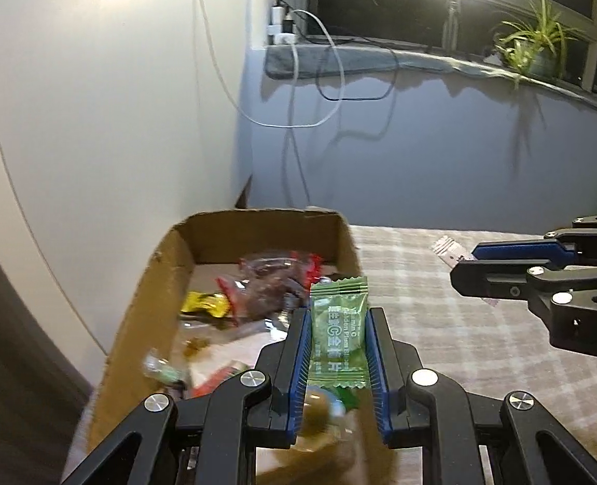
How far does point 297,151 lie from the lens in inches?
30.27

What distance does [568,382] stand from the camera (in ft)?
0.62

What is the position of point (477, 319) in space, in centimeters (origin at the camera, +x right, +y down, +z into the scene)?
(17.0, 7.6, 26.6)

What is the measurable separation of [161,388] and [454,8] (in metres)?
1.02

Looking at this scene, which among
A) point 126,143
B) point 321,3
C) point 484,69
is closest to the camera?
point 126,143

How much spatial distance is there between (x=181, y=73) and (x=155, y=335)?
0.34 metres

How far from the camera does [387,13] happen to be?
3.631 feet

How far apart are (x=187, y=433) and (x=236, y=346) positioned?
14.7 centimetres

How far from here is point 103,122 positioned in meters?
0.24

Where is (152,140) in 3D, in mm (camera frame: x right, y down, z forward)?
(-176, -118, 338)

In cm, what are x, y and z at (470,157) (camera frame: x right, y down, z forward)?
(43.5, -21.7, 70.9)

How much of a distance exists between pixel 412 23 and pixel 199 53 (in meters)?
1.18

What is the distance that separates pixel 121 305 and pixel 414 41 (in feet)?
4.85

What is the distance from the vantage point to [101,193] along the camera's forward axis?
0.26 m

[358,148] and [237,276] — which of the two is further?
[358,148]

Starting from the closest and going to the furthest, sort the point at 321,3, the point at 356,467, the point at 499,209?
1. the point at 356,467
2. the point at 499,209
3. the point at 321,3

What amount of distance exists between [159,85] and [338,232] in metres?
0.28

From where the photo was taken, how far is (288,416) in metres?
0.07

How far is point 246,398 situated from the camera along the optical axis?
7.3 cm

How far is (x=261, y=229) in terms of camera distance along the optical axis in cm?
31.8

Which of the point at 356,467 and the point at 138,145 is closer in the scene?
the point at 356,467

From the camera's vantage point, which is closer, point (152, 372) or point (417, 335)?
point (152, 372)

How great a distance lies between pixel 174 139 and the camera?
39.1cm
